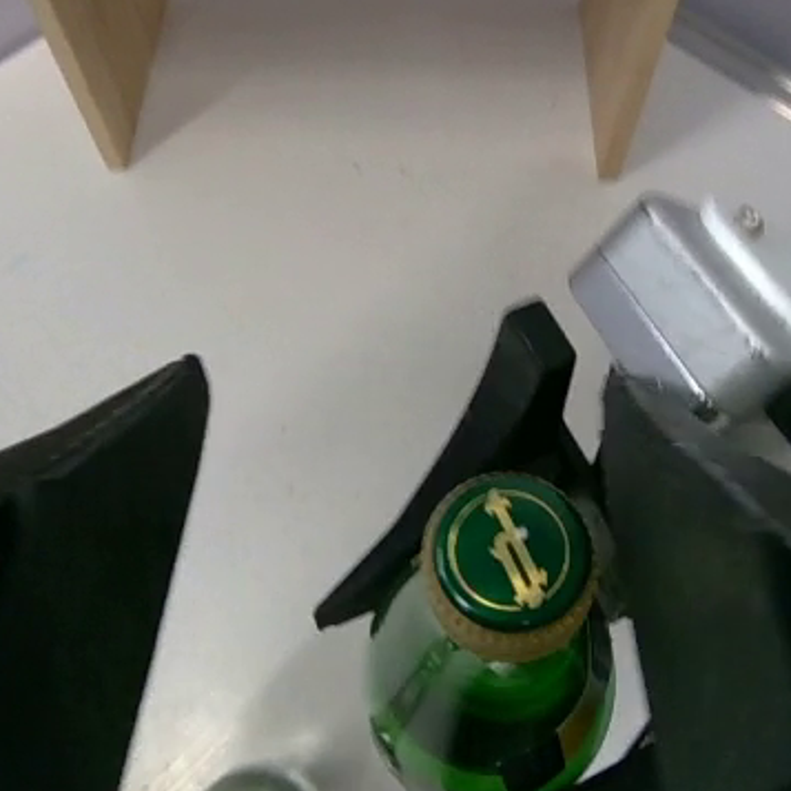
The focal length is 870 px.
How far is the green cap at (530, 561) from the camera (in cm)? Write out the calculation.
True size ≈ 2.6 cm
Endpoints: (432, 585), (590, 547)
Apparent size = sqrt((590 - 432)^2 + (585 - 547)^2) = 163 px
Depth = focal length * true size / apparent size = 870 * 2.6 / 163 = 13.9 cm
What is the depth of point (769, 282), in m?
0.140
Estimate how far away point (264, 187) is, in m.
0.673
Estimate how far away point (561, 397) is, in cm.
21.6
